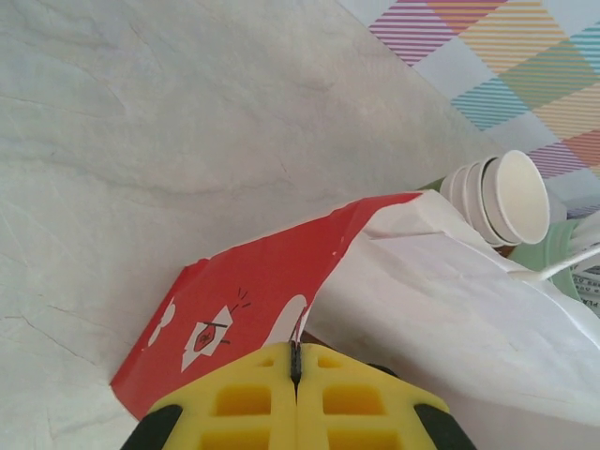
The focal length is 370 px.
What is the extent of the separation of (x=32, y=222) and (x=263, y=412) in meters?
0.275

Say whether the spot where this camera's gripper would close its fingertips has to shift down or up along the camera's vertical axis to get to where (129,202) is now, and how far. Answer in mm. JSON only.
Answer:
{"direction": "up", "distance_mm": 55}

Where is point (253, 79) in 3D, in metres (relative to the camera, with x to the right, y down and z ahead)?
(-0.044, -0.156, 0.390)

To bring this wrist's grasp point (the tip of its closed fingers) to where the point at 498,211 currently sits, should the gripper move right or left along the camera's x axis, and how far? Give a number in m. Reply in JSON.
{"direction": "right", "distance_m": 0.175}

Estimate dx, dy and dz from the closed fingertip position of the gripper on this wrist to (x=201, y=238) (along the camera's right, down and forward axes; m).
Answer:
(-0.085, -0.024, 0.240)

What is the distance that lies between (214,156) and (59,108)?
0.129 meters

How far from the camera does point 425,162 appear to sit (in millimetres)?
515

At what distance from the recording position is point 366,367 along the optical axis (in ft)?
0.250

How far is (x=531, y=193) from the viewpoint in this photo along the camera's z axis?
354mm

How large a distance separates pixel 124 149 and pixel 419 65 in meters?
0.423

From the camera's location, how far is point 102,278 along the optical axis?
28.6cm

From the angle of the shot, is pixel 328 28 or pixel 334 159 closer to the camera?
pixel 334 159

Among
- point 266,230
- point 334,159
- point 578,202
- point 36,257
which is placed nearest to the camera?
point 36,257

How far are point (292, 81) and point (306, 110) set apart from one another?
36 millimetres

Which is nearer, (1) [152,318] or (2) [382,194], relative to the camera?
(1) [152,318]

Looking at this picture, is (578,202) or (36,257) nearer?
(36,257)

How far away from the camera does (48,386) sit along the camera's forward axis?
0.257 m

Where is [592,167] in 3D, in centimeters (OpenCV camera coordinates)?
(49.7, -9.8, 60.9)

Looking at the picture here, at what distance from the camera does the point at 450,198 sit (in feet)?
1.170

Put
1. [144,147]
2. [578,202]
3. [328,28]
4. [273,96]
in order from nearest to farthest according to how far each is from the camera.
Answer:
1. [144,147]
2. [273,96]
3. [328,28]
4. [578,202]

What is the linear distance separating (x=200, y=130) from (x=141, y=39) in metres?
0.096

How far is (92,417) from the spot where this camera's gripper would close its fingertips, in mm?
253

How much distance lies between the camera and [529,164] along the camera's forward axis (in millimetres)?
353

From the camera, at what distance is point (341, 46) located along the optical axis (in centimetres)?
46.7

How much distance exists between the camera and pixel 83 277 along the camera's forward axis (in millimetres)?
280

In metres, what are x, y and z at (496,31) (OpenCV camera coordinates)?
(0.250, -0.241, 0.451)

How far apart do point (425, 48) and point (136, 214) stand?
0.434 meters
